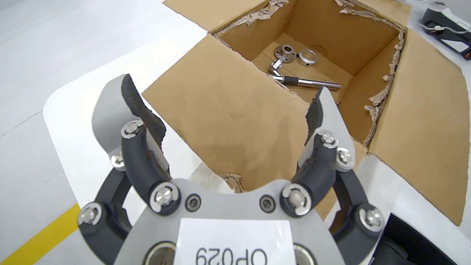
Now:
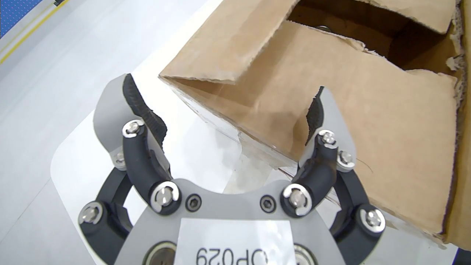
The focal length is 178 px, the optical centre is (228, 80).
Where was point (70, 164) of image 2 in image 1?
[69, 106]
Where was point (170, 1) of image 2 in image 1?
hidden
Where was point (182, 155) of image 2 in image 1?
hidden
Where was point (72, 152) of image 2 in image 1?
[73, 96]
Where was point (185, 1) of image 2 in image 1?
hidden
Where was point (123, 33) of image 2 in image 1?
[117, 17]
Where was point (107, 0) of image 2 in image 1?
out of view
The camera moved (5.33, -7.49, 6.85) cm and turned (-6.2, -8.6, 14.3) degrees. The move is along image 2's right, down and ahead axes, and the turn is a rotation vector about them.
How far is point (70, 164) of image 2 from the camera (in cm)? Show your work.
Match in image 1: (69, 106)
Lens distortion: too large to triangulate
Estimated depth ≈ 31.1 cm
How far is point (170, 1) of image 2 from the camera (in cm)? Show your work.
Match in image 1: hidden, so can't triangulate
Estimated depth ≈ 157.1 cm
